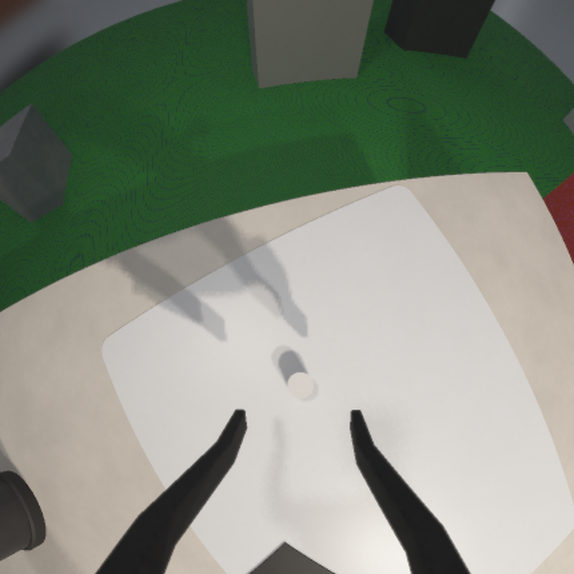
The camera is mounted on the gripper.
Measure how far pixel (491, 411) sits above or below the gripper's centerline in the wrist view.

I'd say 46 mm down.

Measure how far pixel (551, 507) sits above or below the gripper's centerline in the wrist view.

I'd say 157 mm down.

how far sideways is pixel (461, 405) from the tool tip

129 mm right.

